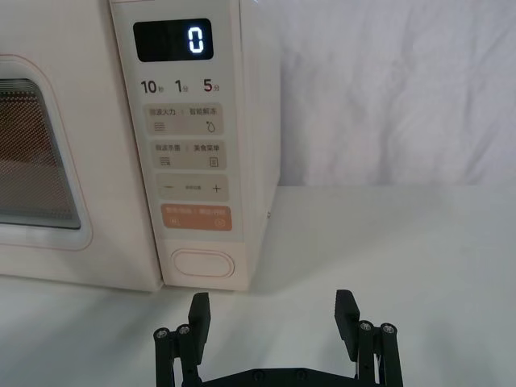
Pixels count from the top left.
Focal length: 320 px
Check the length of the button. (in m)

0.056

